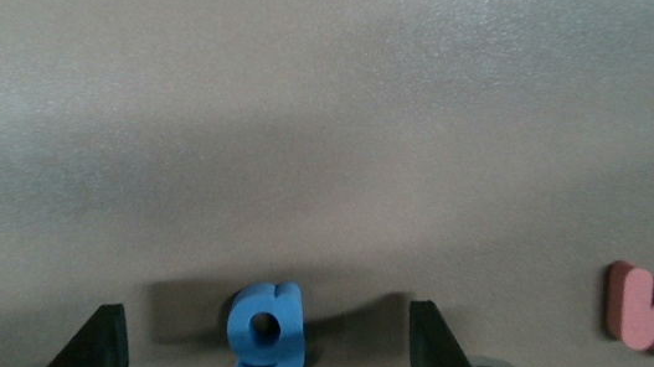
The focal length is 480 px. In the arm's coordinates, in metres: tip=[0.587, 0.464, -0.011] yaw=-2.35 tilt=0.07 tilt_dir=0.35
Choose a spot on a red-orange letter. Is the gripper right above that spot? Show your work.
Red-orange letter: at (650, 314)
Going straight down, the gripper lands at: (269, 309)
Error right in the picture ≈ 0.120 m
Error up in the picture ≈ 0.004 m
Picture right, in the arm's axes = (cos(yaw), sin(yaw)) = (cos(-2.35), sin(-2.35)) = (-0.703, -0.711)
Picture up, in the arm's axes = (-sin(yaw), cos(yaw)) = (0.711, -0.703)
Move = error right × picture right + error up × picture up = 0.120 × (-0.703, -0.711) + 0.004 × (0.711, -0.703) = (-0.082, -0.088) m
New position = tip + move = (0.587, 0.464) + (-0.082, -0.088) = (0.505, 0.376) m
Length of the move = √((-0.082)² + (-0.088)²) = 0.120 m
Lined up (within 0.02 m)? 0.120 ≥ 0.02, so no
